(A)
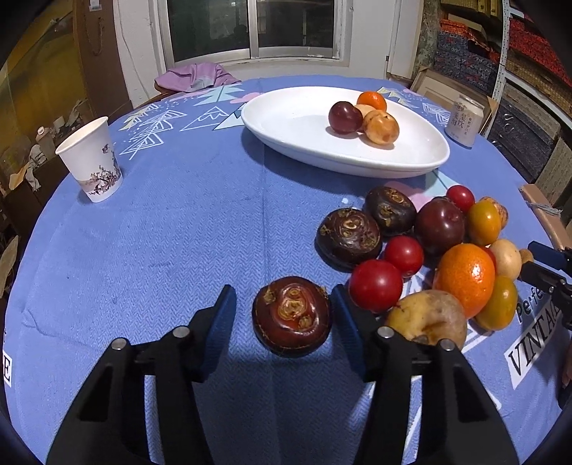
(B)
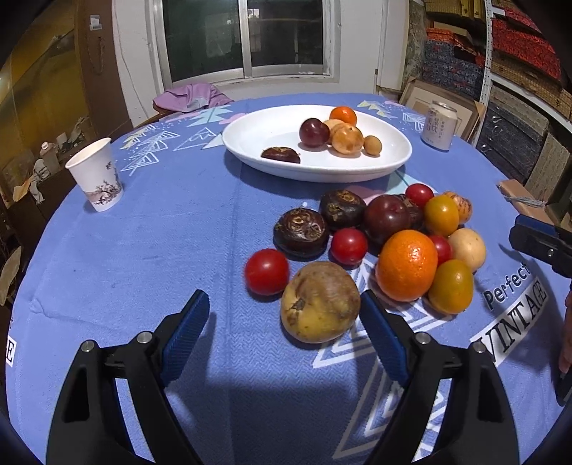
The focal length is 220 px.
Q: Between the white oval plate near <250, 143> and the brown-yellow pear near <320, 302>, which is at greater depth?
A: The farther one is the white oval plate.
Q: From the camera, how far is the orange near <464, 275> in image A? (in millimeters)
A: The depth is 86 mm.
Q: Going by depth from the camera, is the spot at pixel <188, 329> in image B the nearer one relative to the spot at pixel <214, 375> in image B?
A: Yes.
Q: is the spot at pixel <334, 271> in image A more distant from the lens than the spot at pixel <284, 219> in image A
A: No.
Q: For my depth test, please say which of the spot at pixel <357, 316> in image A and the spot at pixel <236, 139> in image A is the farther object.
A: The spot at pixel <236, 139> in image A sits farther back.
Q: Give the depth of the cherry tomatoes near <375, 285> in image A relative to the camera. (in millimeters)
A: Estimated at 103 mm.
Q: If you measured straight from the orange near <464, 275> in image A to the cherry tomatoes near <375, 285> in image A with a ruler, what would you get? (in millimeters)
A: My estimate is 53 mm.
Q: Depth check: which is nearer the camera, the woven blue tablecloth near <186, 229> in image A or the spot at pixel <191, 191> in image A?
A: The woven blue tablecloth near <186, 229> in image A, by the look of it.
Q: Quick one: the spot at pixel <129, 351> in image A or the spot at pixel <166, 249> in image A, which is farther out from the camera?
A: I'd go with the spot at pixel <166, 249> in image A.
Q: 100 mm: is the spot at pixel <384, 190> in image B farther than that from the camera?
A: Yes.
